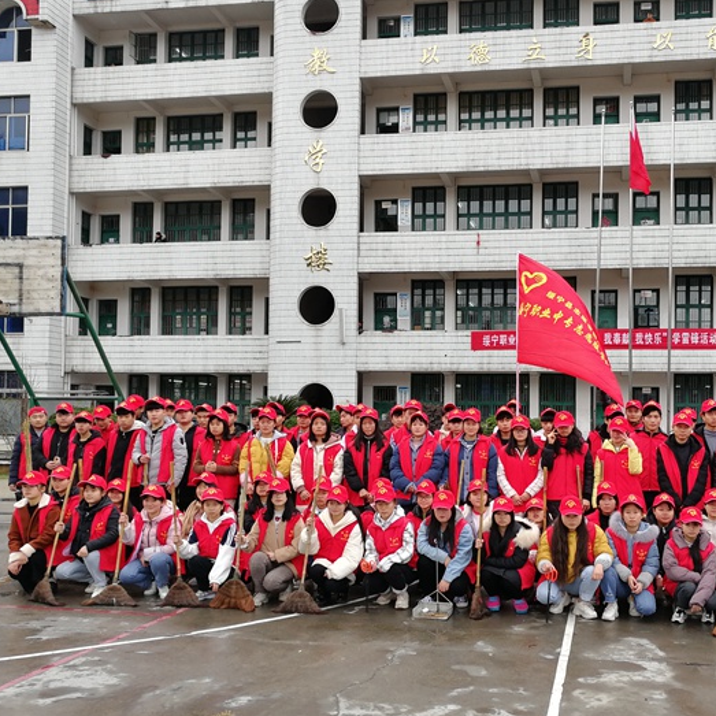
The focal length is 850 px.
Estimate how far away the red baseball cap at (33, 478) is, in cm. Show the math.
Endpoints: (20, 480), (48, 480)
True size ≈ 24.8 cm
Size in pixels = 48 - 20 = 28 px
Depth = focal length · true size / size in pixels = 850 · 24.8 / 28 = 752.9 cm
